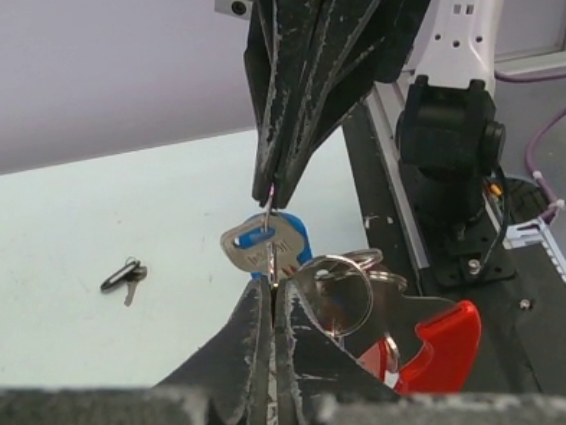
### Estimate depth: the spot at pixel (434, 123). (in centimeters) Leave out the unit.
47.2

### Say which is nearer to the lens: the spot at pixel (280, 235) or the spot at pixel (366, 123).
spot at pixel (280, 235)

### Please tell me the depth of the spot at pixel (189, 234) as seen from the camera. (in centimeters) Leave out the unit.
63.2

